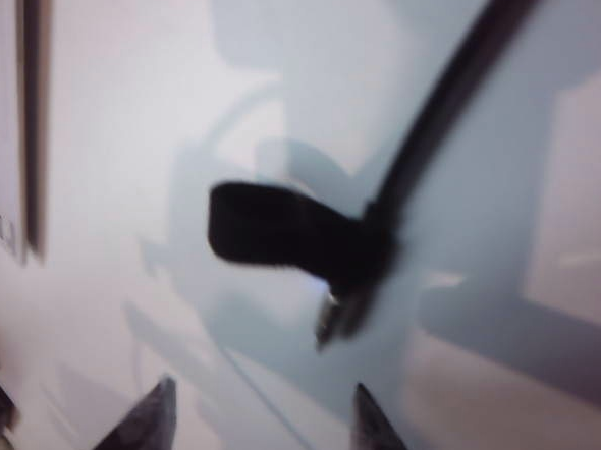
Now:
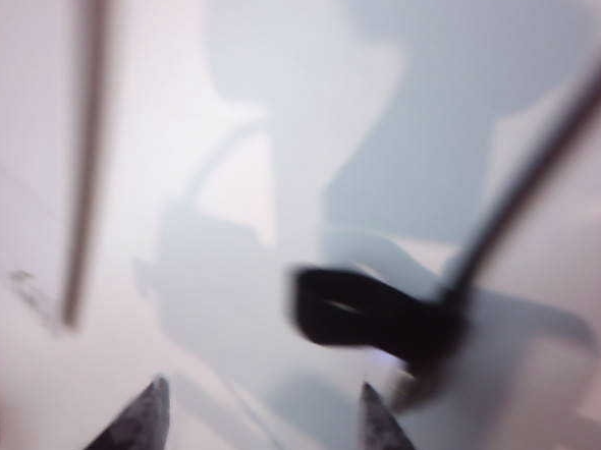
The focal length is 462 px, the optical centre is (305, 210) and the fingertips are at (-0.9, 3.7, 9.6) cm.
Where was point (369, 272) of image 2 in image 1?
[303, 190]
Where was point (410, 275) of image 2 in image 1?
[344, 192]
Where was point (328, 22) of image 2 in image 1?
out of view
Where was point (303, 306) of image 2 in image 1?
[213, 223]
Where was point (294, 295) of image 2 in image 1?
[209, 212]
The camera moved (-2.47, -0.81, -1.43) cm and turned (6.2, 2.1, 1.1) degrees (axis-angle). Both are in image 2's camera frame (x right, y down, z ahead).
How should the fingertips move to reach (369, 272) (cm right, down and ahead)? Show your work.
In image 1: (303, 190)
Lens distortion: small
Without the rotation = (303, 190) rotated by (-6.2, -2.1, -1.1) degrees = (286, 240)
Parallax in x = 286 - 369 = -83 px
Pixels from centre = 286 - 305 = -19 px
Depth = (focal length * move right - pixels from centre * move ahead) / parallax = (462 * (-2.47) - (-19) * (-1.43)) / (-83) = (-1141.14 - 27.17) / (-83) = -1168.31 / (-83) = 14.1 cm
Right of the camera = (x - centre x) * depth / focal length = (369 - 305) * 14.1 / 462 = 2.0 cm
Down from the camera = (y - centre y) * depth / focal length = (272 - 210) * 14.1 / 462 = 1.9 cm
From the fingertips = (right, down, depth) - fingertips = (2.0, 1.9, 14.1) - (-0.9, 3.7, 9.6) = (2.9, -1.8, 4.5) cm
Between the fingers? no
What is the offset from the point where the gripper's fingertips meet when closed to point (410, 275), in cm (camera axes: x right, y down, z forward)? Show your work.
In image 1: (344, 192)
Lens distortion: small
Without the rotation = (344, 192) rotated by (-6.2, -2.1, -1.1) degrees = (327, 241)
Parallax in x = 327 - 410 = -83 px
Pixels from centre = 327 - 305 = 22 px
Depth = (focal length * move right - pixels from centre * move ahead) / parallax = (462 * (-2.47) - 22 * (-1.43)) / (-83) = (-1141.14 - (-31.46)) / (-83) = -1109.68 / (-83) = 13.4 cm
Right of the camera = (x - centre x) * depth / focal length = (410 - 305) * 13.4 / 462 = 3.0 cm
Down from the camera = (y - centre y) * depth / focal length = (275 - 210) * 13.4 / 462 = 1.9 cm
From the fingertips = (right, down, depth) - fingertips = (3.0, 1.9, 13.4) - (-0.9, 3.7, 9.6) = (3.9, -1.8, 3.8) cm
Between the fingers? no
